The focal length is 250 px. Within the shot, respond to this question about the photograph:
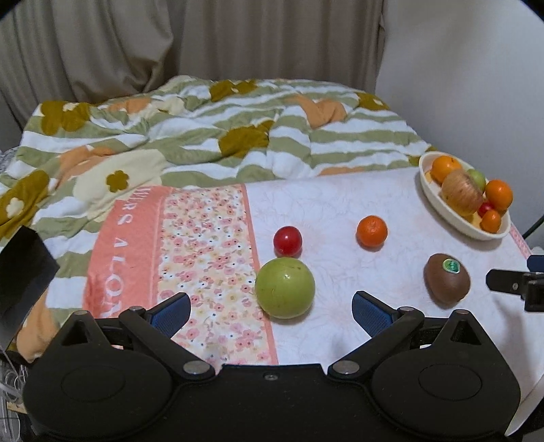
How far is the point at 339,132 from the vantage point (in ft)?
2.650

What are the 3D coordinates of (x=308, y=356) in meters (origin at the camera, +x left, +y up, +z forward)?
(-0.033, -0.105, 0.207)

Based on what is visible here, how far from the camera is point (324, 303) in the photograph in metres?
0.239

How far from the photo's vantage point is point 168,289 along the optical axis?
239mm

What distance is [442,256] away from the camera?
0.239 metres

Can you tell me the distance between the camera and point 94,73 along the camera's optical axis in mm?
800

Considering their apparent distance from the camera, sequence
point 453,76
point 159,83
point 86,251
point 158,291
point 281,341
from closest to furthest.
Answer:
point 281,341 < point 158,291 < point 86,251 < point 453,76 < point 159,83

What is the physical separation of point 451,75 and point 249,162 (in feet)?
3.031

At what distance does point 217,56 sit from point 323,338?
1.383 m

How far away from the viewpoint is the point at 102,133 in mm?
681

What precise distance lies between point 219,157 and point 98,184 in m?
0.347

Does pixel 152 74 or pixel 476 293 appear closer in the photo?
pixel 476 293

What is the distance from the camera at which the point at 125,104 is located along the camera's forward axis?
78.1cm

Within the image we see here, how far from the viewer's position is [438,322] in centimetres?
8.6

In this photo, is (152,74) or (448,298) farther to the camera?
(152,74)

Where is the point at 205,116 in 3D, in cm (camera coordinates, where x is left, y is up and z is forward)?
(24.1, 44.1, 82.8)

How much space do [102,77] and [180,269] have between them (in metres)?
1.228

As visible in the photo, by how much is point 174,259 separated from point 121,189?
44.8 cm

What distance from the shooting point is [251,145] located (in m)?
0.680

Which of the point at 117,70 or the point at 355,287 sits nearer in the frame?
the point at 355,287

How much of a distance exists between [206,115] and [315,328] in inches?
33.41

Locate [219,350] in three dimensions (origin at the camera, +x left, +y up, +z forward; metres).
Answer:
(0.046, -0.100, 0.207)

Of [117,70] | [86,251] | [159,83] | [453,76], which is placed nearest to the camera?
[86,251]
